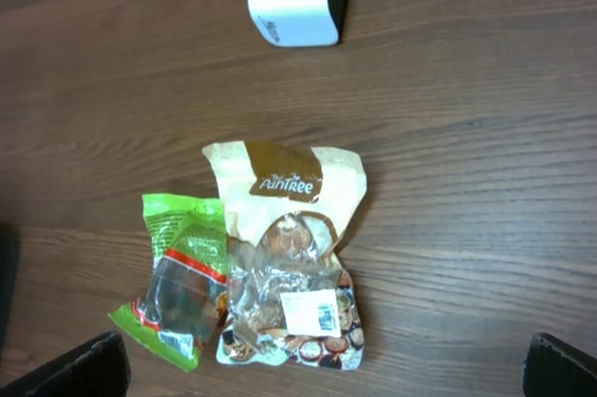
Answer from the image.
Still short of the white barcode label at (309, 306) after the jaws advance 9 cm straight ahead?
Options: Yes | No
Yes
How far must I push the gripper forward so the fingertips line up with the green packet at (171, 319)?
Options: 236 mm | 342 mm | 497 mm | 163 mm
236 mm
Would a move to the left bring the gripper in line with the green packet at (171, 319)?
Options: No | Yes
Yes
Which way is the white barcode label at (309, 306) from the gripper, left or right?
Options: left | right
left
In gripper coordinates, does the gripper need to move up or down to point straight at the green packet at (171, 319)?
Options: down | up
down
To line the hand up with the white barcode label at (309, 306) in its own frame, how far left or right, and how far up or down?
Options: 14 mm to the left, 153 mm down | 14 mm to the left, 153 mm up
14 mm to the left, 153 mm down
